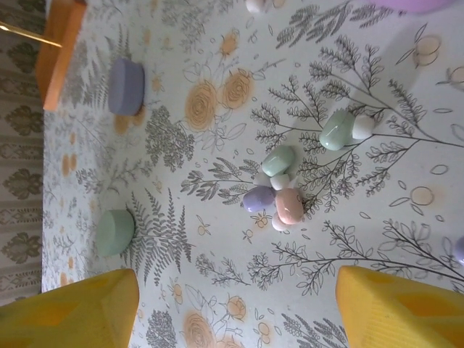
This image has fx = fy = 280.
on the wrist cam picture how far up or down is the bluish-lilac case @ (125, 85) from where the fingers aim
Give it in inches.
up: 1.2

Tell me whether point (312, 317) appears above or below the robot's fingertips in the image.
below

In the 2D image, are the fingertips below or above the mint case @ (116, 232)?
below

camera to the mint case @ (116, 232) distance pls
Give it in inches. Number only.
11.6

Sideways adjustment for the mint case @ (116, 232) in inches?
left: 4.8

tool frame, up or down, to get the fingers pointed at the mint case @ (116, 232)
down

